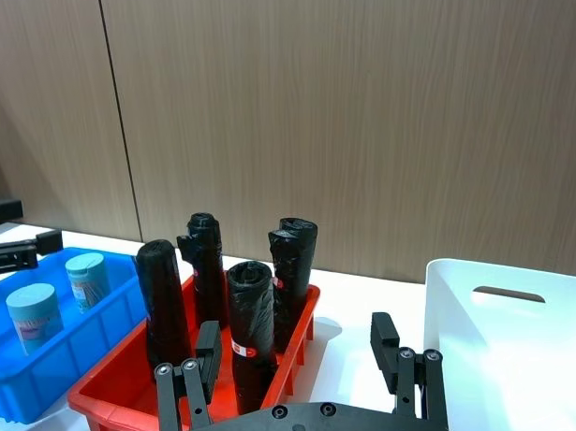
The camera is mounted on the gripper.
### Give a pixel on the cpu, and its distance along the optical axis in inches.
I don't see any cpu in this image.

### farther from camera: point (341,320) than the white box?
Yes

